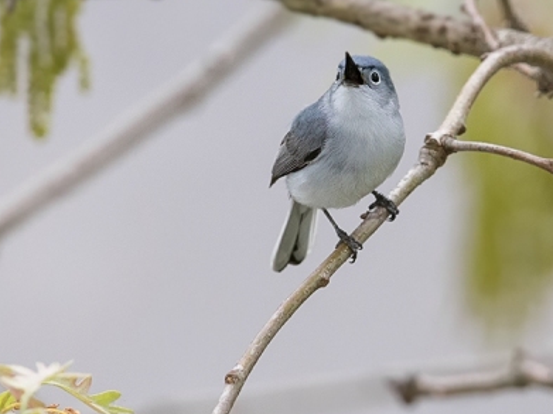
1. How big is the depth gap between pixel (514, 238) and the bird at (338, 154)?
0.319 m.
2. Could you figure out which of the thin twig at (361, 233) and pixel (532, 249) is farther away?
The more distant is pixel (532, 249).
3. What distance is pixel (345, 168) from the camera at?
Around 0.792 m.
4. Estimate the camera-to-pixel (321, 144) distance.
About 0.813 m.
